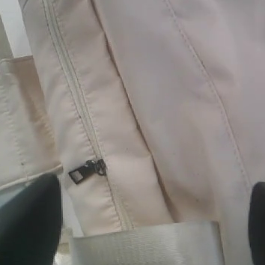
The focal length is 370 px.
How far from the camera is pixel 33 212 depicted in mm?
98

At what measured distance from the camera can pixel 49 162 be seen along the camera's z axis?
331 mm

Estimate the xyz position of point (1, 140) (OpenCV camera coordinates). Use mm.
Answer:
(-117, 7, 343)

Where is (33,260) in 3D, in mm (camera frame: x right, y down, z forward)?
(-25, 33, 102)

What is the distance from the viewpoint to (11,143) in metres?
0.34

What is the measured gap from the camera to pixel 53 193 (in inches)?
4.39

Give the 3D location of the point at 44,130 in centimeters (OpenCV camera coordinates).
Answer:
(-7.8, -0.2, 33.6)

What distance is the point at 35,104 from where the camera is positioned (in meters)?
0.34

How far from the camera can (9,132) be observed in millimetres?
343

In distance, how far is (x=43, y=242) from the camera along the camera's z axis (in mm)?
107

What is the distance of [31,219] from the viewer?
9.7cm

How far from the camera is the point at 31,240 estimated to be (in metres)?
0.10
